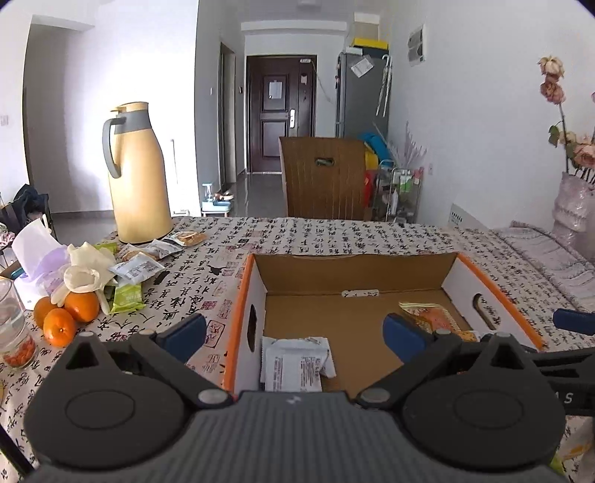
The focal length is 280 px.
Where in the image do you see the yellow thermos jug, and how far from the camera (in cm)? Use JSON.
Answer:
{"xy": [135, 174], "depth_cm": 50.3}

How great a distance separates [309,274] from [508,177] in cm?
115.7

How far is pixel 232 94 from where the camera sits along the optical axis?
355.5cm

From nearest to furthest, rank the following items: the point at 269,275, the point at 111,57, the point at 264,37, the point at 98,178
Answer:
the point at 269,275
the point at 111,57
the point at 98,178
the point at 264,37

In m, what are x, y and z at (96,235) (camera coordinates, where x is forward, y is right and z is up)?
(2.337, -2.055, 0.124)

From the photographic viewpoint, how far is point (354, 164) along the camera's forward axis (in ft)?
3.99

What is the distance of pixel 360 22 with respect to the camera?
2709mm

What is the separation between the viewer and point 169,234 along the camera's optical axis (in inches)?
23.35

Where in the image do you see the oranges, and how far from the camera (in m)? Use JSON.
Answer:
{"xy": [65, 315], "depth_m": 0.274}

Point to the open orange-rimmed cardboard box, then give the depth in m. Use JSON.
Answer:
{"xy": [356, 282], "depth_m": 0.412}

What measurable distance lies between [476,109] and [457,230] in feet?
3.29

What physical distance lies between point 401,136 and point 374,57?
1.03 m

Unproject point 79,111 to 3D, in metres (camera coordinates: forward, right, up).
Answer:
(2.243, -2.562, 1.614)

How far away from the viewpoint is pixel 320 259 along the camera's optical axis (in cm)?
39.0

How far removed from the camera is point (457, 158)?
1427mm

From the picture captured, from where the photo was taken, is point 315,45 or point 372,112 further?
point 315,45

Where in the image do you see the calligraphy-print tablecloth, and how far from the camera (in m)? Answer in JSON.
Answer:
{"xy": [298, 233], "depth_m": 0.624}

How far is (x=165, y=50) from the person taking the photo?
2036 mm

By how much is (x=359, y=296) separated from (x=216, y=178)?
3248mm

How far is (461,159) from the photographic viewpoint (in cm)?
138.2

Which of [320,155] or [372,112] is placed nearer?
[320,155]
